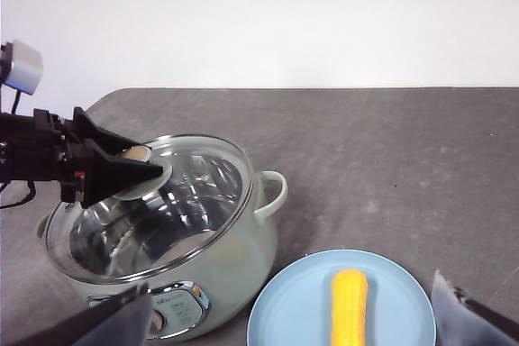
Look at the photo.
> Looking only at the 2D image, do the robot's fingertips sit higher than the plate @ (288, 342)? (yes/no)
Yes
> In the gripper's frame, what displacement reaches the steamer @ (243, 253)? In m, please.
left by 0.055, then down by 0.124, then forward by 0.276
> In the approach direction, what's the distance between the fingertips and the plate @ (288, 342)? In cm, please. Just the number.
25.1
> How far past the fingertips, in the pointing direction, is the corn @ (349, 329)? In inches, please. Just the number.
8.9
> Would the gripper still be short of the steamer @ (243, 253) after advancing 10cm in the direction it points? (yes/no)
Yes
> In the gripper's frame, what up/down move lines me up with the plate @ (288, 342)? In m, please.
down by 0.221
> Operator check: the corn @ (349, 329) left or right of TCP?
right
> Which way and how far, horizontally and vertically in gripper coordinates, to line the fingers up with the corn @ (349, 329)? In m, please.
right by 0.055, then down by 0.184
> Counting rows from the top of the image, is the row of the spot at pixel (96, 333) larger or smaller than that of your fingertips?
Larger
